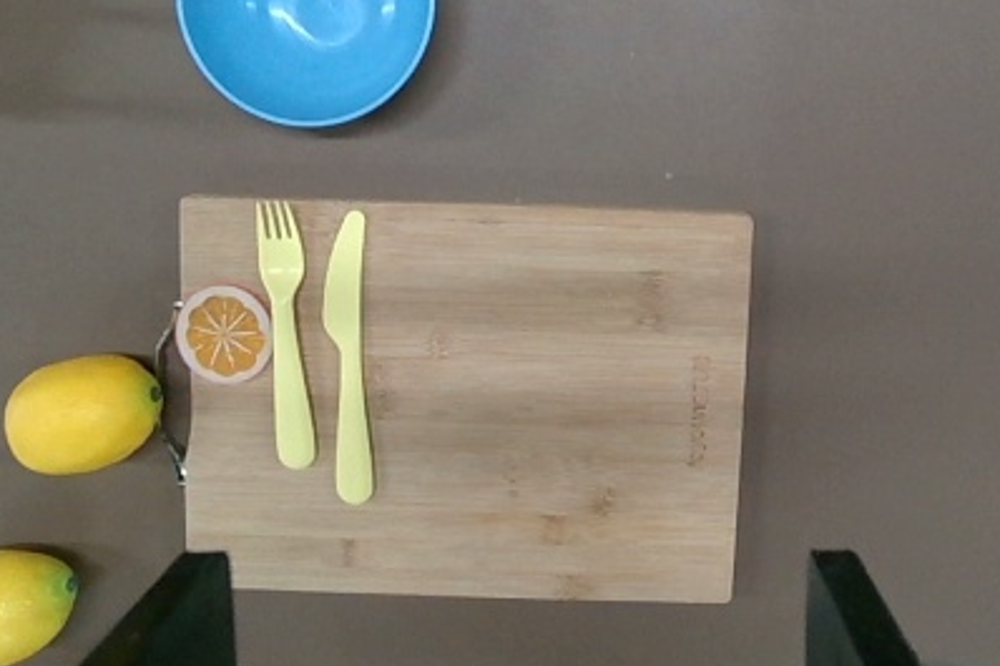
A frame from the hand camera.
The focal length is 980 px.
**the cutting board at (556, 350), width
(A) 53 cm
(B) 32 cm**
(B) 32 cm

**Depth estimate for the orange at (219, 333), please.
(A) 56 cm
(B) 257 cm
(C) 120 cm
(D) 549 cm**
(A) 56 cm

**Tell me how wide the orange at (219, 333) is.
(A) 8 cm
(B) 12 cm
(C) 5 cm
(D) 19 cm**
(C) 5 cm

